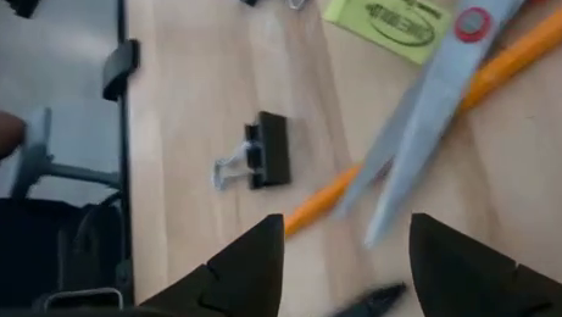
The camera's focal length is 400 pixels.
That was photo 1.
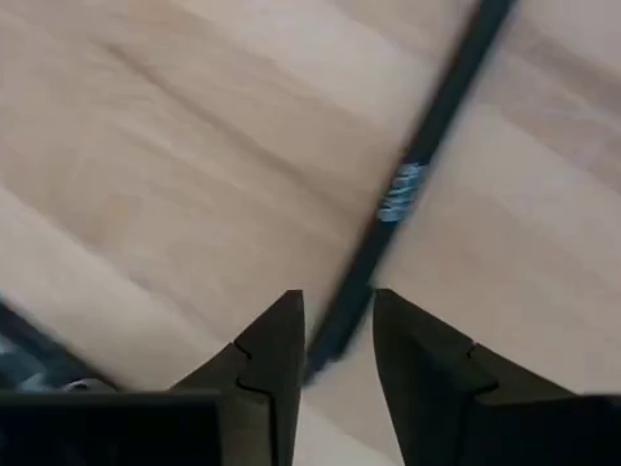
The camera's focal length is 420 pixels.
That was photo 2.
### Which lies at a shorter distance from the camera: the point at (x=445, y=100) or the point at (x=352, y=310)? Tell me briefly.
Closer: the point at (x=445, y=100)

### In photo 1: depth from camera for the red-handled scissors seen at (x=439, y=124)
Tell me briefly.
Estimated at 12.5 centimetres.

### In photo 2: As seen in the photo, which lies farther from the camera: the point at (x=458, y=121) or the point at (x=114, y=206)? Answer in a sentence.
The point at (x=114, y=206) is the farther one.

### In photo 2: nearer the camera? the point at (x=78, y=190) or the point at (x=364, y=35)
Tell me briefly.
The point at (x=364, y=35), it seems.

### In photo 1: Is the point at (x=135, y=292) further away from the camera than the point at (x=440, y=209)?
Yep.

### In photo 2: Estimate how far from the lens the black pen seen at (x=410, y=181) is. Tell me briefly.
About 13.3 centimetres from the camera.

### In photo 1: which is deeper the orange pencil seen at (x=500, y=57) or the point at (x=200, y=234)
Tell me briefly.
The point at (x=200, y=234), by depth.

